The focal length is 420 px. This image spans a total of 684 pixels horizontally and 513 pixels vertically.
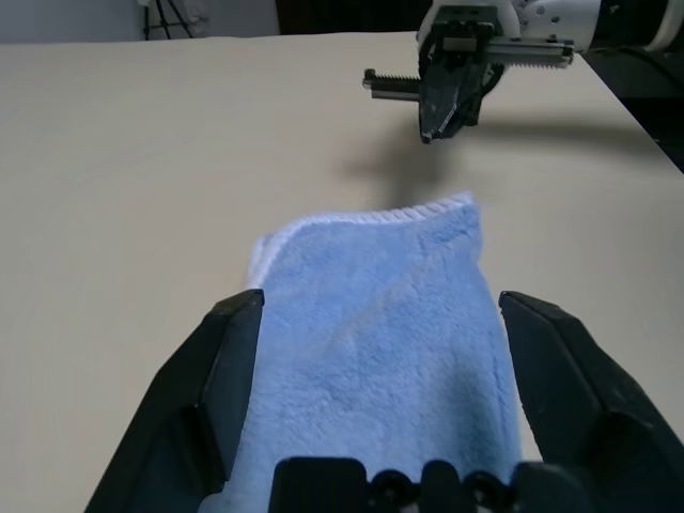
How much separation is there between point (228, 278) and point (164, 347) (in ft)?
0.177

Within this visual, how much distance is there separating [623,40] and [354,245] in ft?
0.754

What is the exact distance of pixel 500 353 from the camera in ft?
0.615

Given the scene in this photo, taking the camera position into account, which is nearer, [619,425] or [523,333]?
[619,425]

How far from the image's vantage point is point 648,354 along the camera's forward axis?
0.195 meters

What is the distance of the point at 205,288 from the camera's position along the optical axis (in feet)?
0.811

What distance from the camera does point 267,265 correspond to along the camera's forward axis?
23.9cm

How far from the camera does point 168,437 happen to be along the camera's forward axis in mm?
69

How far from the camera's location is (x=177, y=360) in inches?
3.28

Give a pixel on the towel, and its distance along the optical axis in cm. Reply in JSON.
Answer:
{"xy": [384, 321], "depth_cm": 20.1}

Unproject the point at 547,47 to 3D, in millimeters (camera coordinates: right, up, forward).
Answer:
(124, 128, 249)

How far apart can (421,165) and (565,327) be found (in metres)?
0.252

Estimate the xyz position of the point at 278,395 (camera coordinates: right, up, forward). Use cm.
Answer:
(-2.7, -5.8, 18.1)

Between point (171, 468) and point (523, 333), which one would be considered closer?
point (171, 468)

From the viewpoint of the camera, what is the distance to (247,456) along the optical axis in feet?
0.542

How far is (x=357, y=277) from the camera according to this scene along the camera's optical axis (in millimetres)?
228

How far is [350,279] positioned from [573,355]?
0.150 m

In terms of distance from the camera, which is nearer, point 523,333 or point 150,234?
point 523,333
